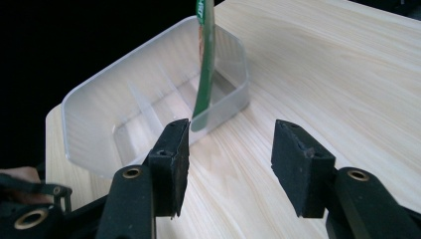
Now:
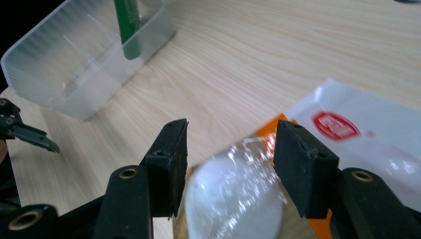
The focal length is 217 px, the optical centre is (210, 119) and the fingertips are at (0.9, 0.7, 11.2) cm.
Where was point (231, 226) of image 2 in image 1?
out of view
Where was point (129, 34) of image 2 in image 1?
[203, 108]
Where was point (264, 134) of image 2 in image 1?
out of view
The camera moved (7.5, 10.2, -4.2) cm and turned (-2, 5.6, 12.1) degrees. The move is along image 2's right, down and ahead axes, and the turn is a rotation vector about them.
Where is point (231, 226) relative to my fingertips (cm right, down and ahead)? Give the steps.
Match in image 1: out of view, so can't triangulate
Depth by eye ≈ 15.8 cm
Right of the camera = (x - centre x) · depth / focal length = (231 - 210) · 15.8 / 217 = 1.5 cm
Down from the camera = (y - centre y) · depth / focal length = (226 - 119) · 15.8 / 217 = 7.8 cm
Offset = (right, down, depth) - fingertips = (1.5, 7.8, 15.8) - (0.9, 0.7, 11.2) = (0.6, 7.1, 4.6) cm
Between the fingers? no
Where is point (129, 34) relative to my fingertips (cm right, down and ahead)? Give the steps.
Match in image 1: (203, 108)
Lens distortion: small
With the camera's turn undone = (203, 108) rotated by (2, -5.6, -12.1) degrees = (179, 104)
Disparity in y = 104 - 34 = 70 px
Pixels from centre = 104 - 119 = -15 px
Depth = (focal length · move down - pixels from centre · move ahead) / disparity = (217 · 10.2 - (-15) · (-4.2)) / 70 = (2213.4 - 63) / 70 = 2150.4 / 70 = 30.7 cm
Right of the camera = (x - centre x) · depth / focal length = (129 - 210) · 30.7 / 217 = -11.5 cm
Down from the camera = (y - centre y) · depth / focal length = (34 - 119) · 30.7 / 217 = -12.0 cm
Offset = (right, down, depth) - fingertips = (-11.5, -12.0, 30.7) - (0.9, 0.7, 11.2) = (-12.4, -12.7, 19.5) cm
Between the fingers? no
